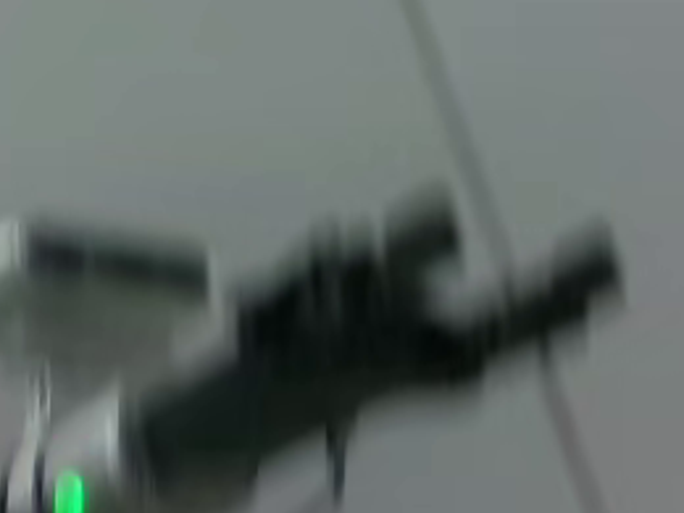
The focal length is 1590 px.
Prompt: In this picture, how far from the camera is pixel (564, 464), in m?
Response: Close to 0.827 m.

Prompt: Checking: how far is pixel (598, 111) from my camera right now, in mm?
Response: It's roughly 835 mm from the lens.

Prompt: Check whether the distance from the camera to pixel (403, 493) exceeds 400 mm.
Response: Yep.

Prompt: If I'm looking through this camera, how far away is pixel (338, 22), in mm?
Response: That's 817 mm.

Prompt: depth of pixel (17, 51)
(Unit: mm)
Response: Estimated at 791 mm.

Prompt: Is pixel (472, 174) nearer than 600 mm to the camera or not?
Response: Nope.

